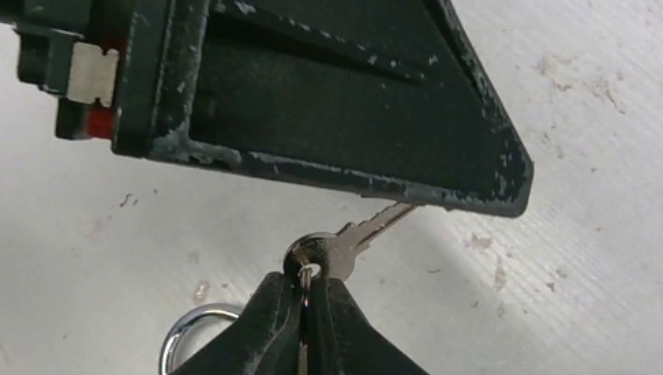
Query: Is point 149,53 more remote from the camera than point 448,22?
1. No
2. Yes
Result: 1
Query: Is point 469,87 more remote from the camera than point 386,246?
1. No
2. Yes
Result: 1
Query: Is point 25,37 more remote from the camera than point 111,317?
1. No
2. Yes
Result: 1
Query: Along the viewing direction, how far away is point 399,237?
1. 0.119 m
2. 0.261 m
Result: 2
